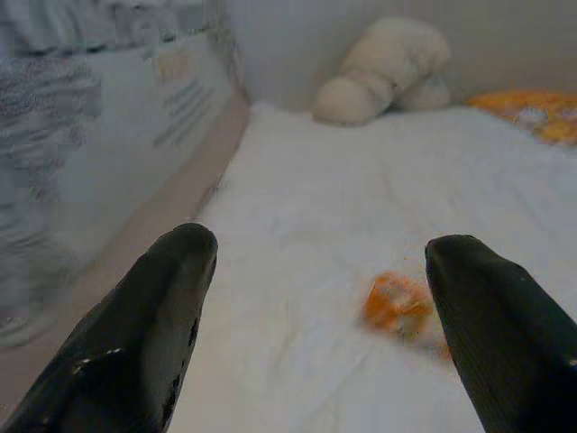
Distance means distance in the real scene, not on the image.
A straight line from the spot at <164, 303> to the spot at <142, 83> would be 50.3 centimeters long.
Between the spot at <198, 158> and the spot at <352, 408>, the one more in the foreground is the spot at <352, 408>.
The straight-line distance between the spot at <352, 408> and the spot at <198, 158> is 47.6 centimeters.
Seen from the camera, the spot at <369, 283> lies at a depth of 43.4 centimeters.
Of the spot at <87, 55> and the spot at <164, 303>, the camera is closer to the spot at <164, 303>.
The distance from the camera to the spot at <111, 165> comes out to 38.8 centimeters.
